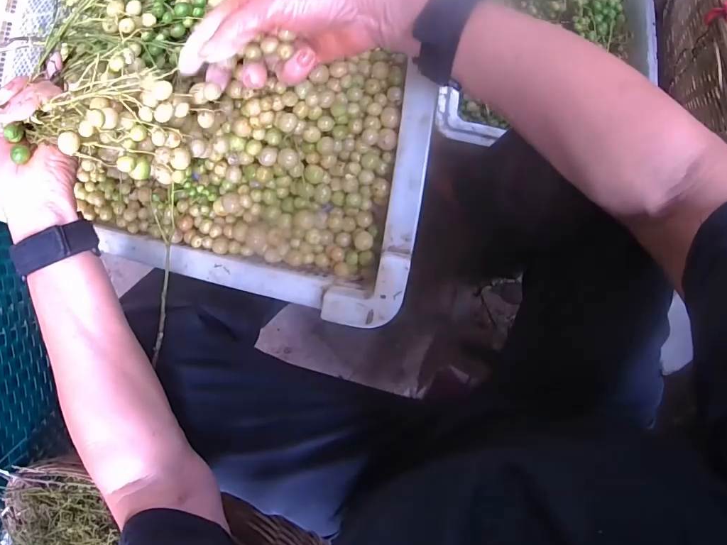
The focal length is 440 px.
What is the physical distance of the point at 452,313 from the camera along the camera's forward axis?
2.324ft

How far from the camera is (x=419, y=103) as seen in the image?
0.318 meters

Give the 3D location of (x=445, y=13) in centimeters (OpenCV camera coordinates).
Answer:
(5.3, -14.5, 21.5)

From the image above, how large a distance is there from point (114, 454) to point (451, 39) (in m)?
0.333

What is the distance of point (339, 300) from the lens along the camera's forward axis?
13.38 inches

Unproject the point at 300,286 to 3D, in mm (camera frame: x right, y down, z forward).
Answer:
(-53, 12, 367)

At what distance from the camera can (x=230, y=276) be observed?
373 mm

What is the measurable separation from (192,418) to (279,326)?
42.7cm

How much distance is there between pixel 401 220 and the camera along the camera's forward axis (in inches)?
13.43

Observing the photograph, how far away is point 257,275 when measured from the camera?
0.370m

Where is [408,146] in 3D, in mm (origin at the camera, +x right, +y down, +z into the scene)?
(37, -95, 326)

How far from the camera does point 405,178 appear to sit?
333 millimetres

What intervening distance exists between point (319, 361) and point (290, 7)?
612 millimetres

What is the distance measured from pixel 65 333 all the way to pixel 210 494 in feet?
0.498

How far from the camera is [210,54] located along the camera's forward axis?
238mm

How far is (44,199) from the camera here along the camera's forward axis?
222 millimetres

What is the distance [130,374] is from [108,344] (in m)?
0.025

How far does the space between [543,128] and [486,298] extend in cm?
50.7
